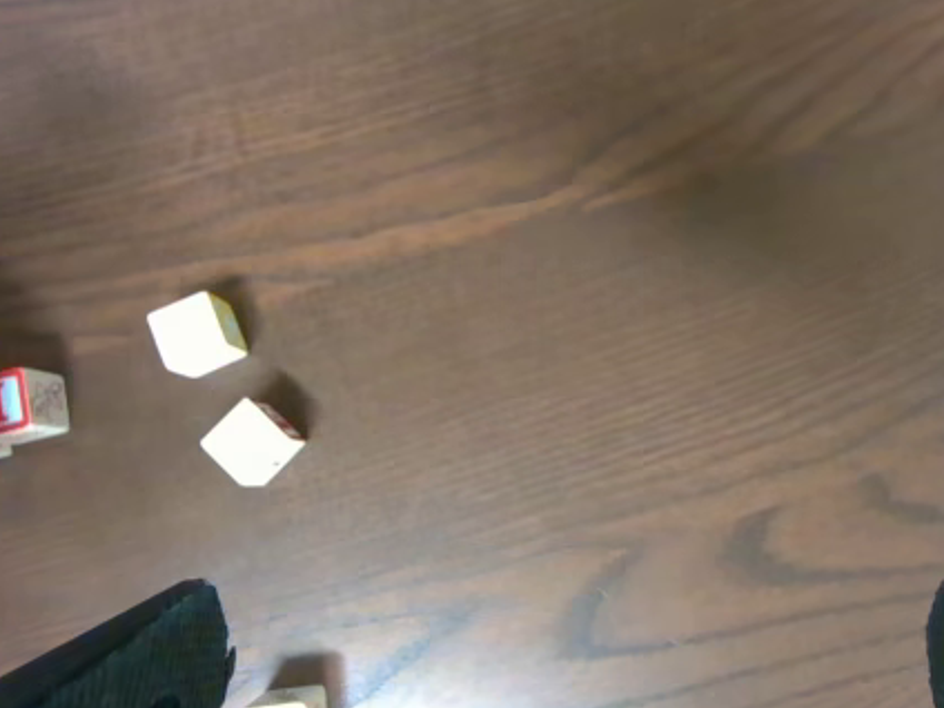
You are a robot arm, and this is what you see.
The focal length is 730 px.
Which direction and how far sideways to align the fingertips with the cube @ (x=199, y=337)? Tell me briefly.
Maybe 0.178 m left.
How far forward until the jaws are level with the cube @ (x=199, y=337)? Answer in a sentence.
It's 0.249 m.
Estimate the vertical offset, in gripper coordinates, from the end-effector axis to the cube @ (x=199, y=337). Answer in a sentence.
Move the gripper 0.059 m down.
